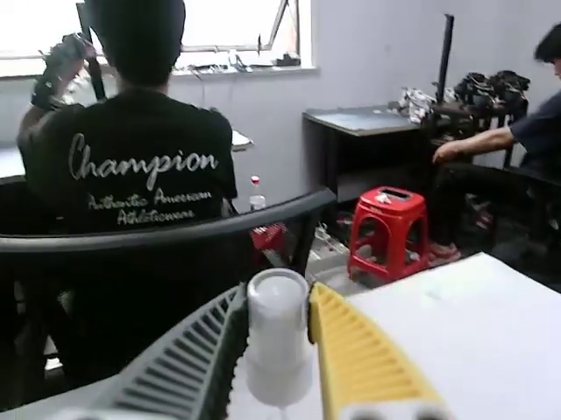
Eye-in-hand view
Where along the depth axis is the spot at pixel (551,327), counting from the camera? Report lengths in centimeters. Just the number. 60
ok so the spot at pixel (202,50) and the spot at pixel (380,94), which one is further away from the camera in this shot spot at pixel (380,94)
In this picture, how far from the camera is the spot at pixel (483,29)? Report lengths in centimeters. Just the number. 274
Range to the spot at pixel (122,248)? Report lengths in centimeters. Just the number. 48
